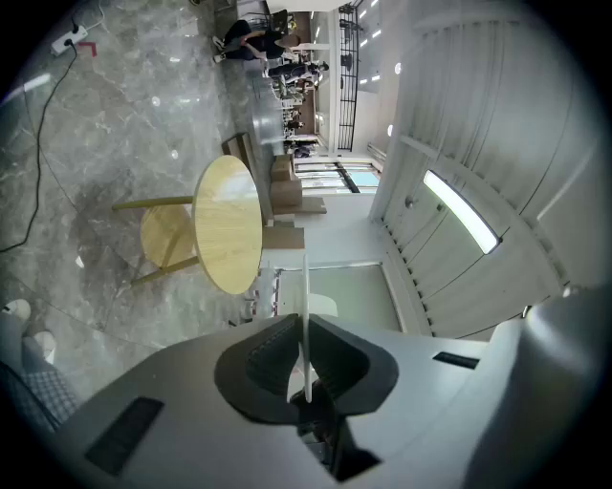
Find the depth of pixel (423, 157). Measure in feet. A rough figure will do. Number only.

5

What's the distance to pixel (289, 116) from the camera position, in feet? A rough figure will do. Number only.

21

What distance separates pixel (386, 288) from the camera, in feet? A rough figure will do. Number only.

8

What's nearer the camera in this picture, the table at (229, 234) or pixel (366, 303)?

table at (229, 234)

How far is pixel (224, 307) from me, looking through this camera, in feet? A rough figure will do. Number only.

5

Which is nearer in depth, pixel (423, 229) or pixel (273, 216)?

pixel (423, 229)

